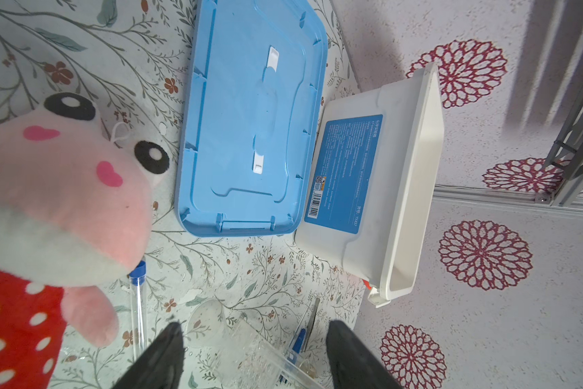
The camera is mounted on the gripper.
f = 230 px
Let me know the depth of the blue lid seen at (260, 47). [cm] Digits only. 30.7
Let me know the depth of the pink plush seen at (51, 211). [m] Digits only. 0.120
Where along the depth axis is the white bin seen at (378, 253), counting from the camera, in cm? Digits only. 31.8
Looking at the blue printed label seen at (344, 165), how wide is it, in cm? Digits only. 9.6
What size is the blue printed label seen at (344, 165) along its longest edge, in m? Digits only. 0.181
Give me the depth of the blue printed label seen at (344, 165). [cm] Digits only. 38.7
